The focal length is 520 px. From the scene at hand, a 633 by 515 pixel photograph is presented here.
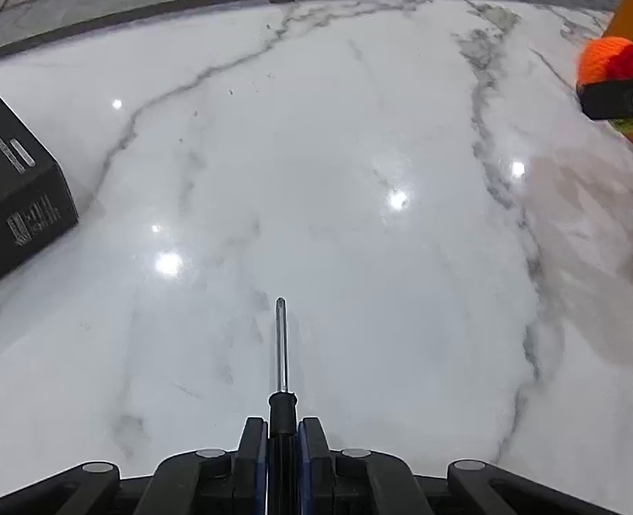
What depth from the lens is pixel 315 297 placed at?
0.216 metres

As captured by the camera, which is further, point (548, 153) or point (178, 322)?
point (548, 153)

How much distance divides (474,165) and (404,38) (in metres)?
0.121

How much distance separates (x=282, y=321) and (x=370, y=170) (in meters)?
0.098

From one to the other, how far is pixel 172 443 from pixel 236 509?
0.099 m

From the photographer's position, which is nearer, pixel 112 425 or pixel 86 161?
pixel 112 425

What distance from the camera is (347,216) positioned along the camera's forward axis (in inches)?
9.48

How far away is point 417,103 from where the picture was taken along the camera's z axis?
0.295 m

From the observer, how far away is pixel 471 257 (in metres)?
0.238

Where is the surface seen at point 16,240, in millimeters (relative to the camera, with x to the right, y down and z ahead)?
(-126, -10, 195)

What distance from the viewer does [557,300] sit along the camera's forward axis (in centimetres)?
23.2

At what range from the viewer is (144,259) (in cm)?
21.6

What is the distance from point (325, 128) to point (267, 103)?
0.036 metres

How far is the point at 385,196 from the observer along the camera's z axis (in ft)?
0.824

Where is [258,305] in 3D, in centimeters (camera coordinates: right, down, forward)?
(-2.4, 1.9, 21.1)

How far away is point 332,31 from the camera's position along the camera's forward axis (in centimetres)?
32.7

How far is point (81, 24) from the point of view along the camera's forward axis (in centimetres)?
94.4

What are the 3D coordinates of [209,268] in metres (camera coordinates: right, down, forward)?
(-0.045, 0.004, 0.217)

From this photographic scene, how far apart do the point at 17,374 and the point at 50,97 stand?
171 mm

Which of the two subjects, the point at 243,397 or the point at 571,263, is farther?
the point at 571,263

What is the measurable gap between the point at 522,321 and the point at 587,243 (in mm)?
72
